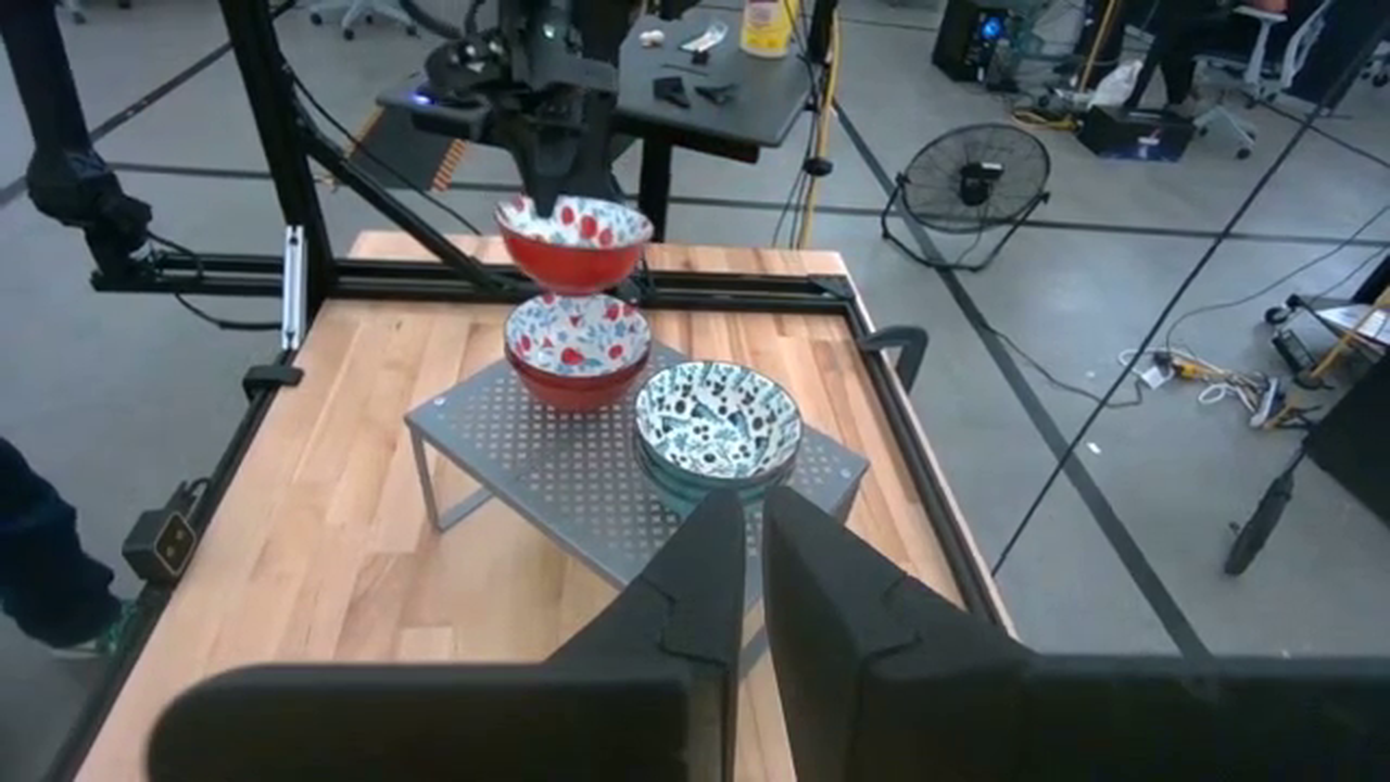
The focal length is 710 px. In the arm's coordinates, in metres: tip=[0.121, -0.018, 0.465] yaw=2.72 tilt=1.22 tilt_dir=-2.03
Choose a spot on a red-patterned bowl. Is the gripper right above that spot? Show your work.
Red-patterned bowl: at (576, 248)
Spot straight below the gripper: below the image
Gap right in the image ≈ -0.076 m
Gap up in the image ≈ 0.389 m
Image right, in the arm's axes = (cos(yaw), sin(yaw)) = (cos(2.72), sin(2.72)) = (-0.912, 0.409)
Image up, in the arm's axes = (-sin(yaw), cos(yaw)) = (-0.409, -0.912)
Move = gap right × image right + gap up × image up = -0.076 × (-0.912, 0.409) + 0.389 × (-0.409, -0.912) = (-0.090, -0.386) m
New position = tip + move = (0.121, -0.018) + (-0.090, -0.386) = (0.031, -0.404) m
Length of the move = √((-0.090)² + (-0.386)²) = 0.396 m
Lined up (within 0.02 m)? 0.396 ≥ 0.02, so no
